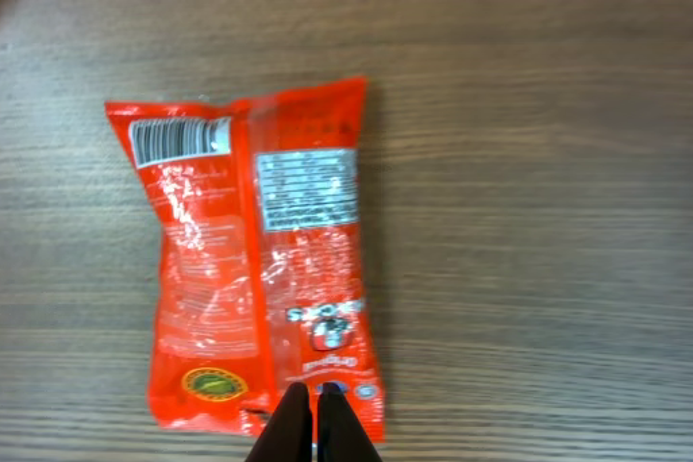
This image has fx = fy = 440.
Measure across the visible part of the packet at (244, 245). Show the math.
Real size ≈ 14.8 cm
Endpoints: (236, 102), (255, 435)
Size in pixels = √((255 - 236)² + (435 - 102)²) = 334 px
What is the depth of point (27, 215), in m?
0.224
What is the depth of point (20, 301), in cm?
23.1
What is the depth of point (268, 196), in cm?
17.6
